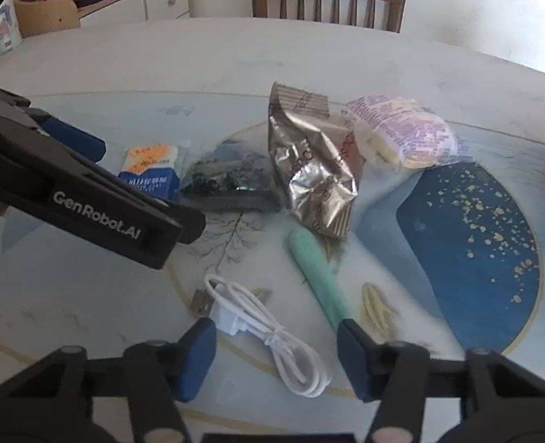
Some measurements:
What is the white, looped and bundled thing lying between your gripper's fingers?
A coiled white cable
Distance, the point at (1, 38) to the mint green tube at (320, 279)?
79 centimeters
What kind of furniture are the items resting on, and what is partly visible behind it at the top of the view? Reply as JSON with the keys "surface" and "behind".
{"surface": "table", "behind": "wooden chair"}
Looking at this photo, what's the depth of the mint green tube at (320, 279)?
19 centimeters
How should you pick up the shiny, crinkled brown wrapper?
Pinch it gently so that you don't crush or tear it.
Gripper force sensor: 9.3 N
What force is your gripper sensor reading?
My gripper force sensor reads 9.3 N.
